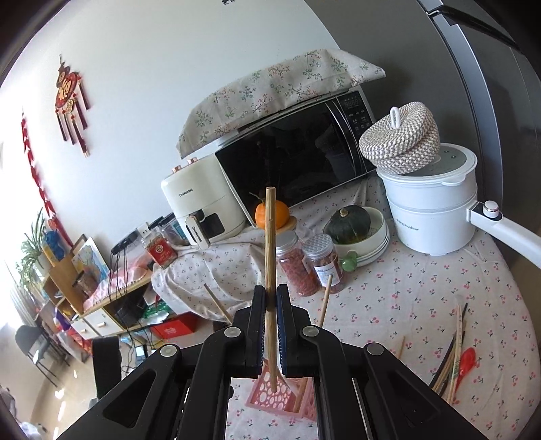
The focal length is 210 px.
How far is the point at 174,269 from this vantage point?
0.726 m

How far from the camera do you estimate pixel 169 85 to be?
0.671m

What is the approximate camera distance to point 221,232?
2.267 feet

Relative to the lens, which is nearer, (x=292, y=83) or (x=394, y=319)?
(x=394, y=319)

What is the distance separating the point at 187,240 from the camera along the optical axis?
2.623 ft

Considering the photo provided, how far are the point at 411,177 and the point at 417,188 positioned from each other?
0.026 meters

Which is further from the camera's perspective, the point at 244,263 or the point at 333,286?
the point at 244,263

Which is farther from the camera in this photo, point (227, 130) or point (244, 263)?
point (244, 263)

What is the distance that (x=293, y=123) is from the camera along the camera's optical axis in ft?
1.600

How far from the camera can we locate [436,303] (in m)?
0.268

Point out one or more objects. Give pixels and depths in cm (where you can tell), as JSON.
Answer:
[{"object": "holder", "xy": [270, 398], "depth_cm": 22.5}, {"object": "green pumpkin", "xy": [348, 223], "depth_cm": 43.1}, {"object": "red spoon", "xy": [468, 360]}]

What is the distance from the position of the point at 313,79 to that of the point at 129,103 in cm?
87.6

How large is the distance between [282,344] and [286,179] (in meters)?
0.528

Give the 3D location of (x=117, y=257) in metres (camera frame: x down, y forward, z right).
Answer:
(0.105, 0.927, -0.859)

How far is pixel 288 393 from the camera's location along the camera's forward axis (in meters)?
0.254

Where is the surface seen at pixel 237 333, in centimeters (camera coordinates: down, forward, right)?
(3.7, 7.5, -1.3)

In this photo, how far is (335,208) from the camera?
633mm

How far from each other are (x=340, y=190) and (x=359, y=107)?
0.873ft
